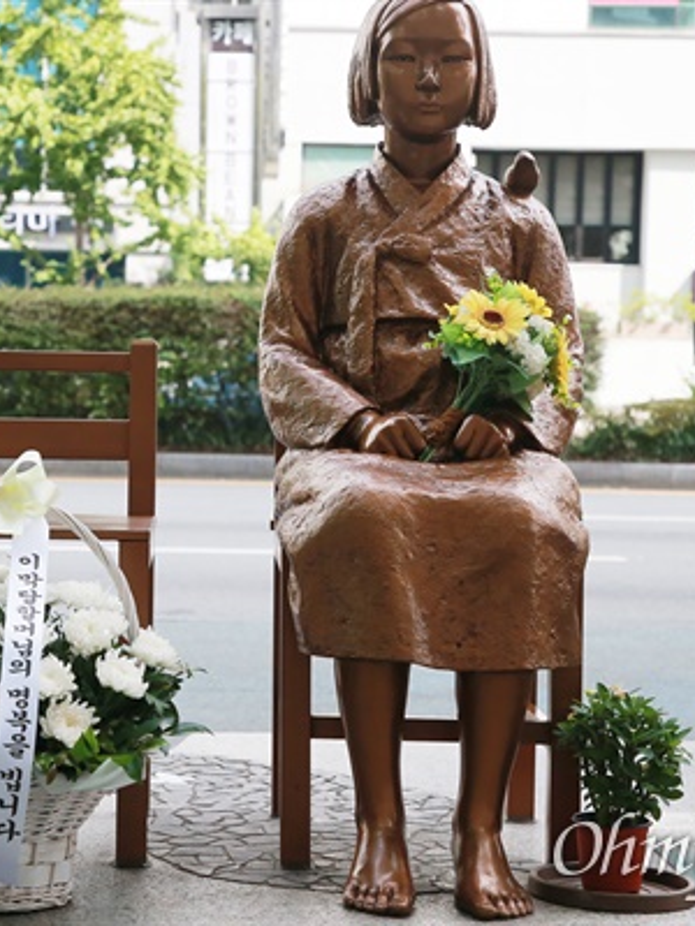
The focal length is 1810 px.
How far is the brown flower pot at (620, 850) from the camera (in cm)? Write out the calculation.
Edge pixels: (592, 814), (592, 891)
Physical size ≈ 16.0 cm
Size in the image = 891 - 814 = 77 px
Depth = focal length * physical size / size in the image = 1810 * 16.0 / 77 = 376.1 cm
